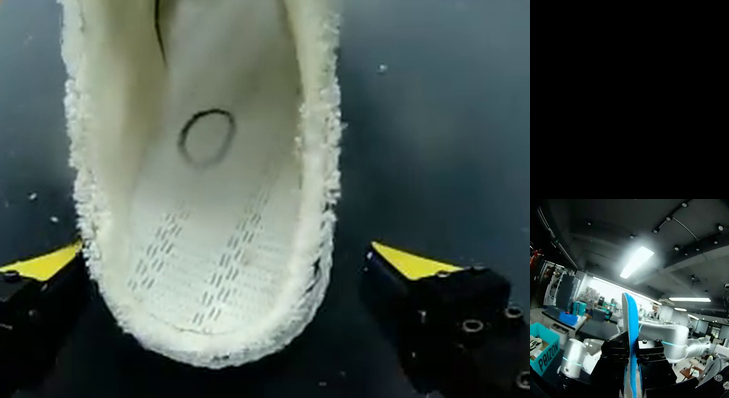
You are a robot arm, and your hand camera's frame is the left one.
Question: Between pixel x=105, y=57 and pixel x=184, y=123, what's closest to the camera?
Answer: pixel x=105, y=57

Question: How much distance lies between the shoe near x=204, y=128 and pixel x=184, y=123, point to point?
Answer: 0.9 cm

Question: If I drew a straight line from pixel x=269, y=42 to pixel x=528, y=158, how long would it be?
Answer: 16.2 cm

